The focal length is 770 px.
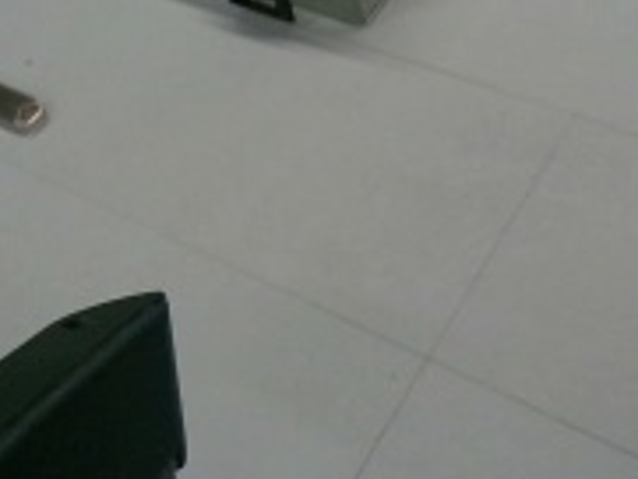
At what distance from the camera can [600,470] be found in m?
0.176

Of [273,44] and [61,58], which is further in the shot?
[61,58]

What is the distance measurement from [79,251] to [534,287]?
141 millimetres

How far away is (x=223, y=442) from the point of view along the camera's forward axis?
209mm

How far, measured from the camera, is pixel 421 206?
0.758 feet

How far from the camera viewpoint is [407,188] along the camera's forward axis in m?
0.236

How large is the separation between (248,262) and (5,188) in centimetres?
9.5

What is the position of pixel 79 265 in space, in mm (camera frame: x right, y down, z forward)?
(-71, 9, 255)

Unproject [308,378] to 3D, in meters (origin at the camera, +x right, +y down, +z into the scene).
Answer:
(-0.002, 0.038, 0.212)

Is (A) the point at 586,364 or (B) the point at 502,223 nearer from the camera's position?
(A) the point at 586,364

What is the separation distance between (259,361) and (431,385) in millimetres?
49

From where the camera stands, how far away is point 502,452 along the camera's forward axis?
18.5 centimetres

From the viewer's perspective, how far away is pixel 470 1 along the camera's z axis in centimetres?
27.2

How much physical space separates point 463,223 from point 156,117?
117 mm

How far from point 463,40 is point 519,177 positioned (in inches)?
2.44

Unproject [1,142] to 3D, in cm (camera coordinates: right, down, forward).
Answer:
(-10.6, -3.3, 29.4)

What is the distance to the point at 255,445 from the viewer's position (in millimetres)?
206

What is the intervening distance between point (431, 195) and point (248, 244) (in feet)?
0.188

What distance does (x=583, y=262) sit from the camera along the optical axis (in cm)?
20.6

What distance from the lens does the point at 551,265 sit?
20.8 cm

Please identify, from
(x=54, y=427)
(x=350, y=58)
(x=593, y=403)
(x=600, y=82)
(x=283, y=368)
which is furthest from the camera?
(x=350, y=58)

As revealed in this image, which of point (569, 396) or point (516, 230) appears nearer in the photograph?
point (569, 396)

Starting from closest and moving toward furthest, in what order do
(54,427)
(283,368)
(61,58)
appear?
(54,427), (283,368), (61,58)
